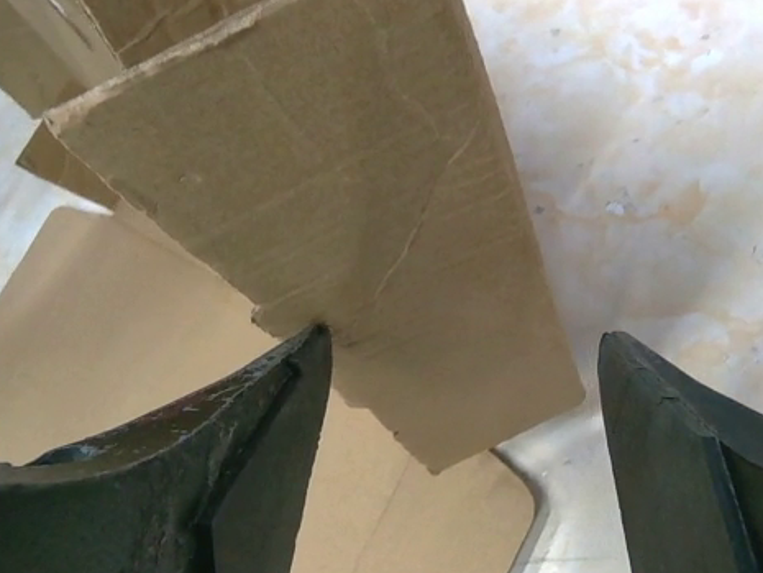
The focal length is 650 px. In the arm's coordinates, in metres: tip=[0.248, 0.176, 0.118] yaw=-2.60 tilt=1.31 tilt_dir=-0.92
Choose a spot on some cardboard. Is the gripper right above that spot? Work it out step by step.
Cardboard: pixel (107, 325)
Going straight down, the gripper lands at: (523, 394)
Error right in the picture ~ -0.258 m
Error up in the picture ~ 0.069 m
Picture right, in the arm's axes = (cos(yaw), sin(yaw)) = (cos(-2.60), sin(-2.60)) = (-0.857, -0.516)
Picture up, in the arm's axes = (-sin(yaw), cos(yaw)) = (0.516, -0.857)
Move = error right * picture right + error up * picture up = -0.258 * (-0.857, -0.516) + 0.069 * (0.516, -0.857) = (0.257, 0.074) m
New position = tip + move = (0.248, 0.176) + (0.257, 0.074) = (0.505, 0.250) m
Distance to move = sqrt(0.257**2 + 0.074**2) = 0.267 m
Lined up (within 0.02 m)? 0.267 >= 0.02, so no
